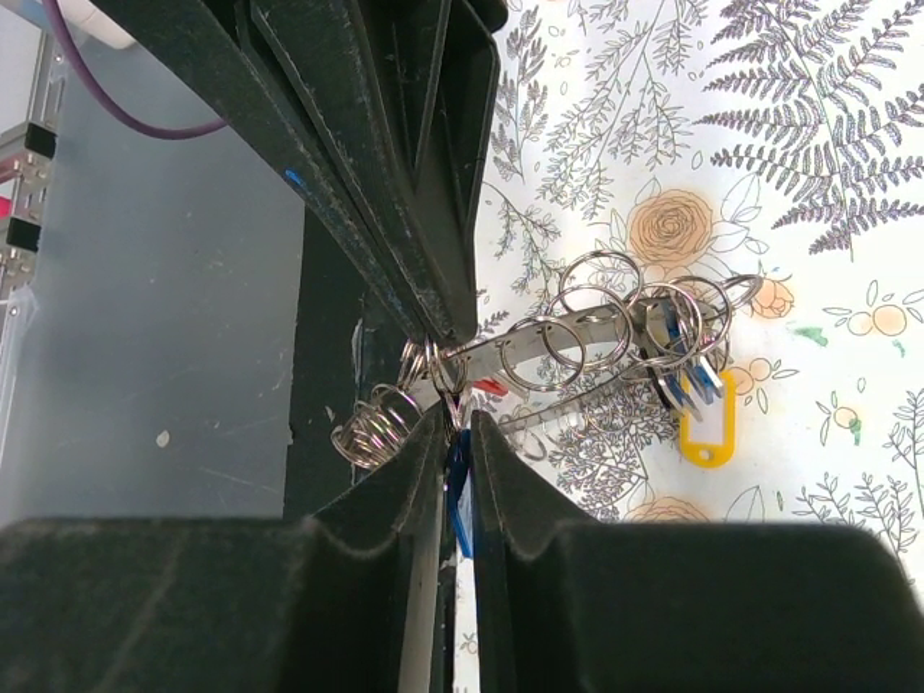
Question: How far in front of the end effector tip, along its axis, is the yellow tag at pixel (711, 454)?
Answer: 4.5cm

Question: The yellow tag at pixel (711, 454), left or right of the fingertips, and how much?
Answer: 11.0cm to the right

